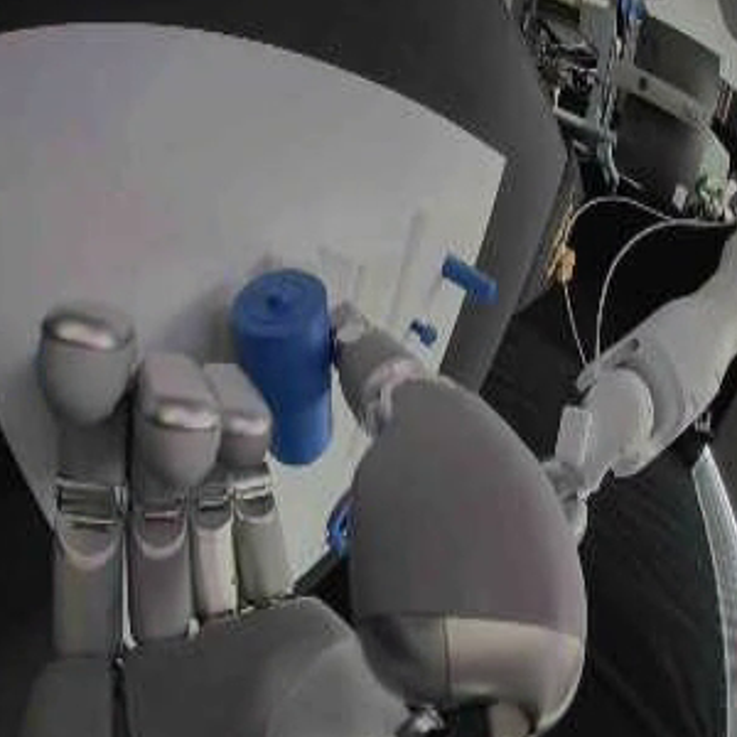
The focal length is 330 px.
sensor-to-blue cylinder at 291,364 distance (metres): 0.117
